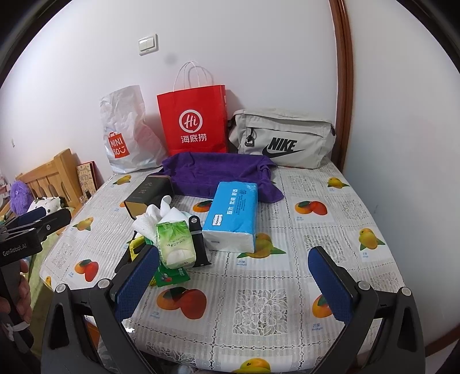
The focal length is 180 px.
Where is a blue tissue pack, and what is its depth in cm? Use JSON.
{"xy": [229, 227], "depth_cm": 29.2}
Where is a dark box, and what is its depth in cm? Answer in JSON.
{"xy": [155, 187], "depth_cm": 40.0}
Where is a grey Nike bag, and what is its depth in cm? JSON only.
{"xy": [293, 139], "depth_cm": 53.3}
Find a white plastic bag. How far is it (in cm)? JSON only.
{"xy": [133, 147], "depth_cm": 53.7}
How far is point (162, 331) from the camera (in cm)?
19.0
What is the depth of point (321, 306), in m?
0.207
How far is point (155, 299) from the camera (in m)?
0.236
